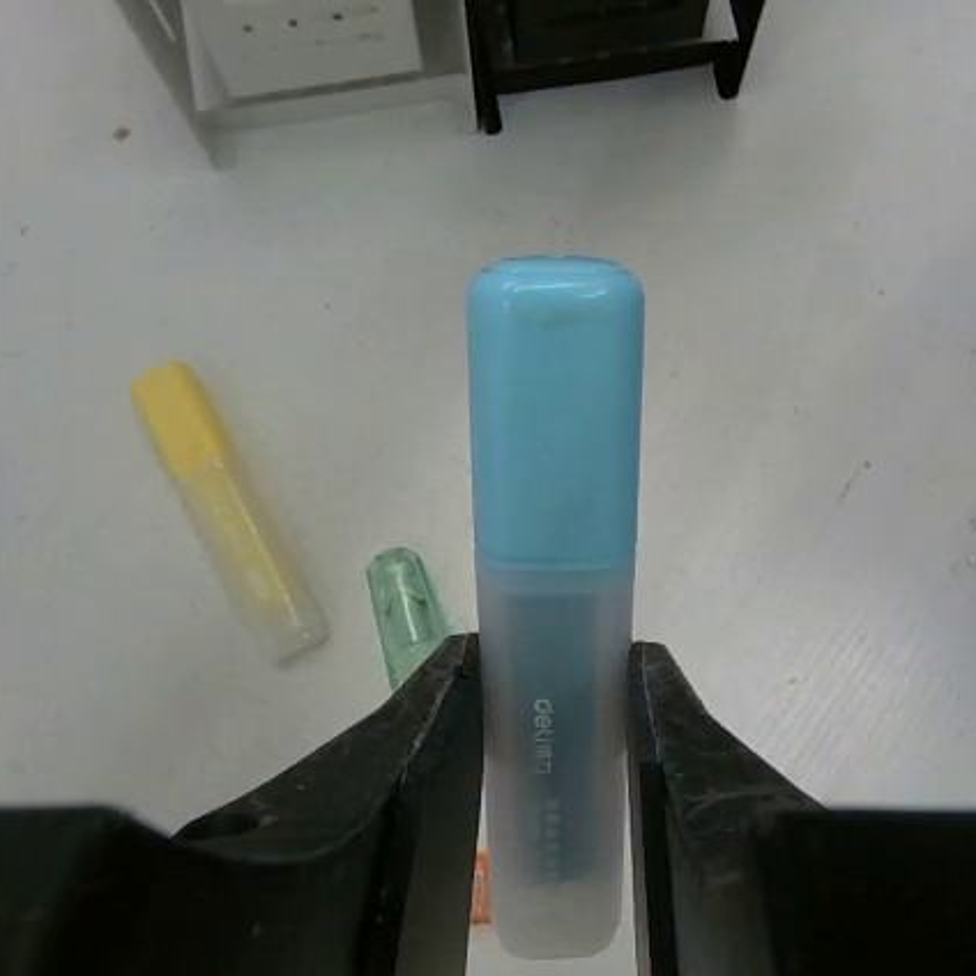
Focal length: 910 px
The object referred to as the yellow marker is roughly 11.7 centimetres long.
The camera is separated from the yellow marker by 32.7 centimetres.
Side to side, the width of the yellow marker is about 2.4 centimetres.
